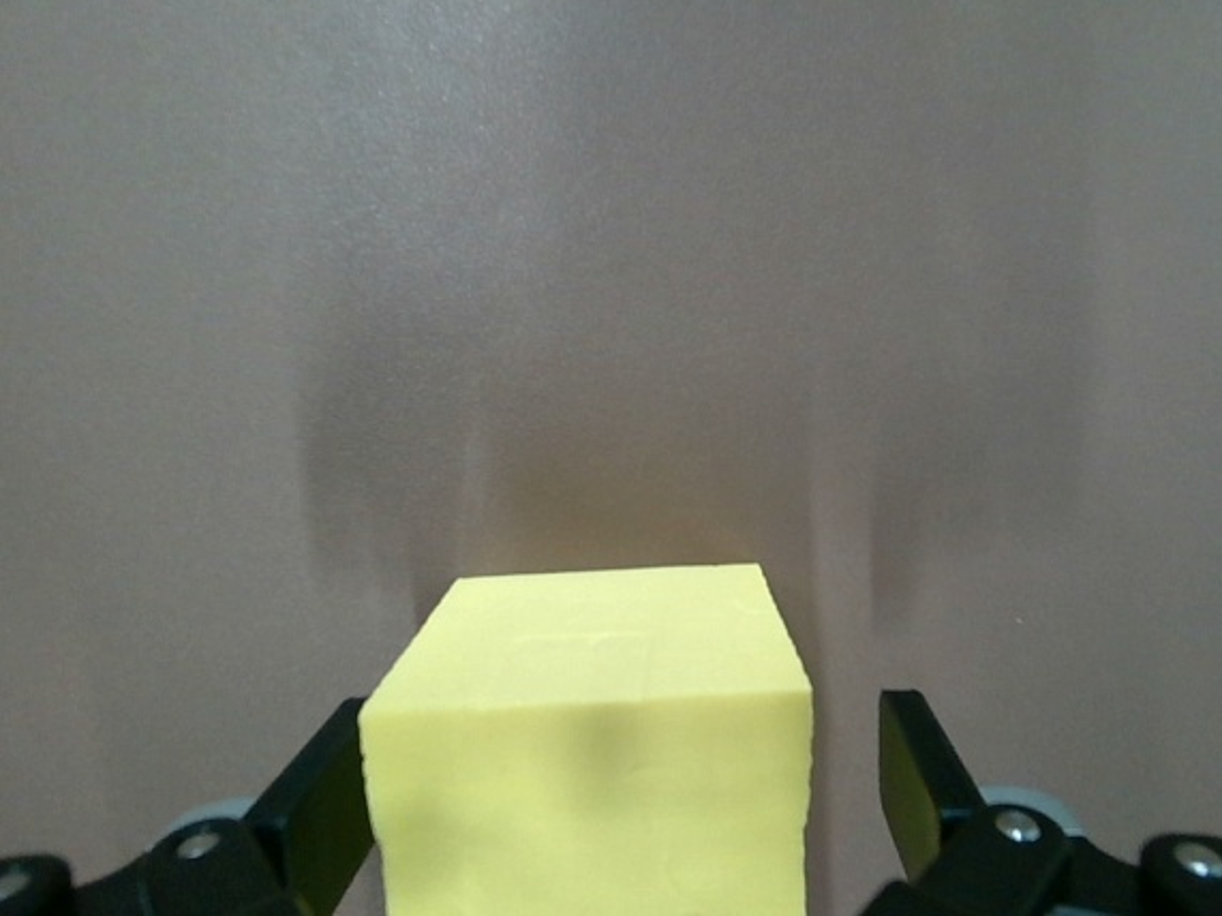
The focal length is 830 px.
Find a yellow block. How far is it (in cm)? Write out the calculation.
Location: (587, 739)
Edge pixels: (362, 740), (810, 740)
Span in pixels = 810 - 362 = 448 px
Real span: about 6.1 cm
Distance = focal length * real span / span in pixels = 830 * 6.1 / 448 = 11.3 cm
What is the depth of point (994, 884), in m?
0.092
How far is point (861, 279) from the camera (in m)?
0.168
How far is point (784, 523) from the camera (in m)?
0.173
